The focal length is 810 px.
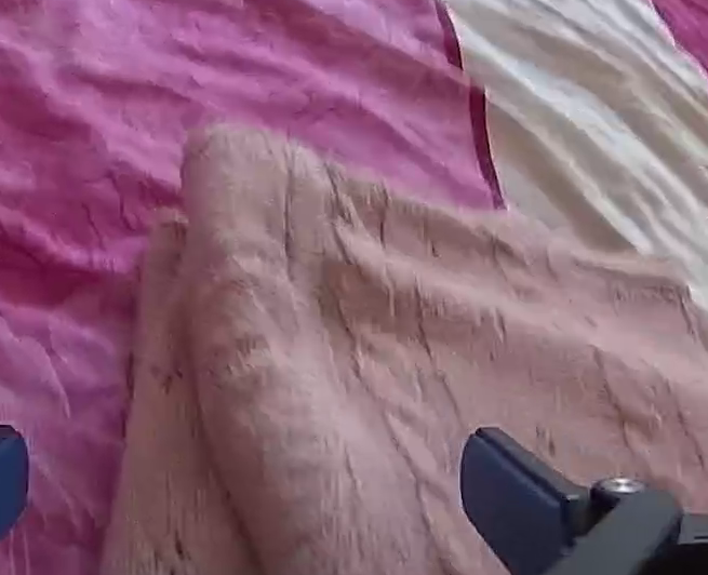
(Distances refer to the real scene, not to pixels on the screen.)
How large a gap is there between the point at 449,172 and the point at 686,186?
20.9cm

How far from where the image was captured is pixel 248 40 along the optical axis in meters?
0.370

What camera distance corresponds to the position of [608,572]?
81 mm

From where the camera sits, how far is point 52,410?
0.200 meters

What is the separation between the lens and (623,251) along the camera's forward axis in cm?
39.0

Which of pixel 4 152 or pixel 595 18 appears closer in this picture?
pixel 4 152

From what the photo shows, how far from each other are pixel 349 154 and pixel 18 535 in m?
0.219

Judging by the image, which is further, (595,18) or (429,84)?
(595,18)

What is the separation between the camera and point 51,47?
0.294 metres

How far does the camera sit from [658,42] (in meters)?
0.643

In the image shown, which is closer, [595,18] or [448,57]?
[448,57]

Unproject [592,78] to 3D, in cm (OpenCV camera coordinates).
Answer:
(16.2, -13.7, 51.2)

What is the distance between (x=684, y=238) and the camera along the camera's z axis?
0.433m

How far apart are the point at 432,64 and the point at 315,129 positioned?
0.100 metres

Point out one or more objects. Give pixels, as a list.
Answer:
- pink knit garment [415,372]

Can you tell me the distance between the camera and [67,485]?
18.8 centimetres

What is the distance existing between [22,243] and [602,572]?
7.86 inches

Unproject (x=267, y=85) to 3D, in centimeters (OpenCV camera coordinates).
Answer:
(-3.7, -8.9, 34.8)
